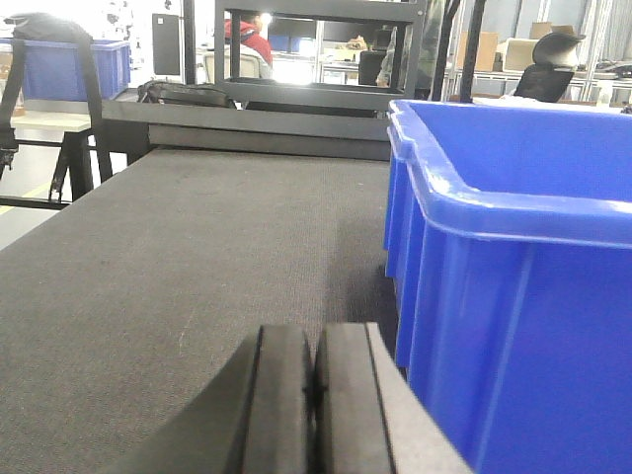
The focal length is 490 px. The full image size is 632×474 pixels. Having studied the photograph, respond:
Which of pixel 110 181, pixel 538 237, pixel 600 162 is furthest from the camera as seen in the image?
pixel 110 181

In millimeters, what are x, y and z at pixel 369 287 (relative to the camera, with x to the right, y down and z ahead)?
(65, 72, 486)

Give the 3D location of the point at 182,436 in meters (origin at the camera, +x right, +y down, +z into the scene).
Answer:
(-0.018, 0.032, 0.071)

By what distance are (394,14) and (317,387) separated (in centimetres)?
166.0

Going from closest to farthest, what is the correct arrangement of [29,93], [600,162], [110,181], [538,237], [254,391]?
[254,391] → [538,237] → [600,162] → [110,181] → [29,93]

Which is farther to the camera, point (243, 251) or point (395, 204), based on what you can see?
point (243, 251)

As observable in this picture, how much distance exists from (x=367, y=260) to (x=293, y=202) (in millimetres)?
208

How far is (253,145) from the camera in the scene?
978mm

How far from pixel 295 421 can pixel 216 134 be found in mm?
930

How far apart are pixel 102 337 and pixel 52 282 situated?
0.115m

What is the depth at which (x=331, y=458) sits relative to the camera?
69 mm

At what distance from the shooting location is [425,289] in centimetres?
24.7

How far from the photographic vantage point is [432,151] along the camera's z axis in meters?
0.284

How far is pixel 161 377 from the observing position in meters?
0.347

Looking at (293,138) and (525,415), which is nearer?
(525,415)

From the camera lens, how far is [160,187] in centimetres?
76.4

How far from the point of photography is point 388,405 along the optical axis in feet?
0.262

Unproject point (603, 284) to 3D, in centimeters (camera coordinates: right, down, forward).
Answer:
(12.9, 3.0, 21.3)

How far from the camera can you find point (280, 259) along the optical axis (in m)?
0.539

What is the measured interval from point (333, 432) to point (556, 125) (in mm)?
500

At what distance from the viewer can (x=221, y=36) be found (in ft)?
5.462

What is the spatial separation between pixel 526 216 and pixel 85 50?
1209 mm

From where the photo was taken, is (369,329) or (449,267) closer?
(369,329)
